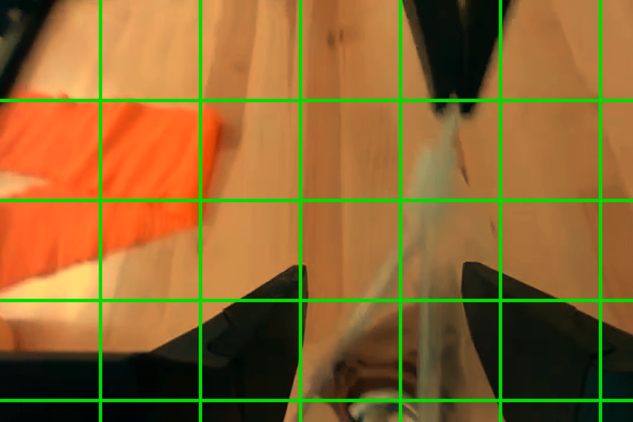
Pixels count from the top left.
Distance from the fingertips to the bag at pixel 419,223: 0.14m.
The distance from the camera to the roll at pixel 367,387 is 0.21m.
